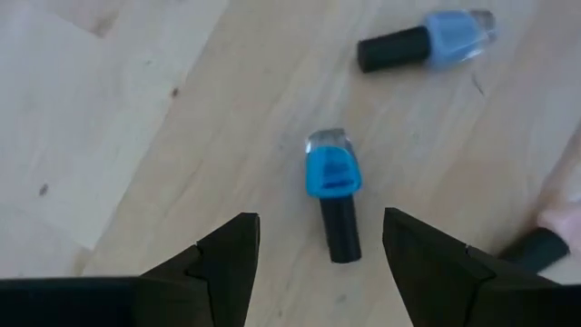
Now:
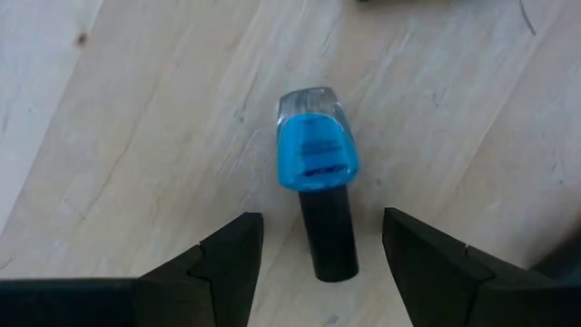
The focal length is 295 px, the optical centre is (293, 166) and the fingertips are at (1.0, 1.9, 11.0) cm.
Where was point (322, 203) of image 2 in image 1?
[335, 207]
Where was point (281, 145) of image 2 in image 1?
[309, 167]
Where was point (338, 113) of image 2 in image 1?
[348, 146]
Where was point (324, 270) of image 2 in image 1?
[336, 254]
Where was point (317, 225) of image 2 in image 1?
[332, 221]
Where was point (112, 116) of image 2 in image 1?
[191, 143]
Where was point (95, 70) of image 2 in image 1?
[182, 112]
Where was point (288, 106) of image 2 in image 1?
[314, 140]
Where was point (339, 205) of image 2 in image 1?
[346, 210]
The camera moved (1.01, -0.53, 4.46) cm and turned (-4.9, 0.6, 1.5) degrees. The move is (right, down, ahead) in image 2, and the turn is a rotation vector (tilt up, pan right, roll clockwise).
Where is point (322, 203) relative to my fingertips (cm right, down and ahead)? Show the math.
Same point in image 1: (335, 207)
Lens distortion: small
With the camera's turn undone = (335, 207) rotated by (4.9, -0.6, -1.5) degrees = (332, 180)
Parallax in y = 180 - 203 = -23 px
Pixels from centre = 180 - 166 = 14 px
Depth = (focal length · move down - pixels from centre · move ahead) / parallax = (295 · (-0.53) - 14 · 4.46) / (-23) = (-156.35 - 62.44) / (-23) = -218.79 / (-23) = 9.5 cm
Right of the camera = (x - centre x) · depth / focal length = (322 - 293) · 9.5 / 295 = 0.9 cm
Down from the camera = (y - centre y) · depth / focal length = (203 - 166) · 9.5 / 295 = 1.2 cm
From the fingertips = (right, down, depth) - fingertips = (0.9, 1.2, 9.5) - (1.0, 1.9, 11.0) = (-0.1, -0.7, -1.5) cm
Would closing now pinch that exact spot? maybe
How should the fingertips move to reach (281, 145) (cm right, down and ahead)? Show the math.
Same point in image 1: (309, 167)
Lens distortion: small
With the camera's turn undone = (309, 167) rotated by (4.9, -0.6, -1.5) degrees = (306, 141)
Parallax in x = 306 - 281 = 25 px
Pixels from centre = 306 - 293 = 13 px
Depth = (focal length · move right - pixels from centre · move ahead) / parallax = (295 · 1.01 - 13 · 4.46) / 25 = (297.95 - 57.98) / 25 = 239.97 / 25 = 9.6 cm
Right of the camera = (x - centre x) · depth / focal length = (281 - 293) · 9.6 / 295 = -0.4 cm
Down from the camera = (y - centre y) · depth / focal length = (145 - 166) · 9.6 / 295 = -0.7 cm
From the fingertips = (right, down, depth) - fingertips = (-0.4, -0.7, 9.6) - (1.0, 1.9, 11.0) = (-1.4, -2.6, -1.4) cm
Would closing now pinch that exact spot? no
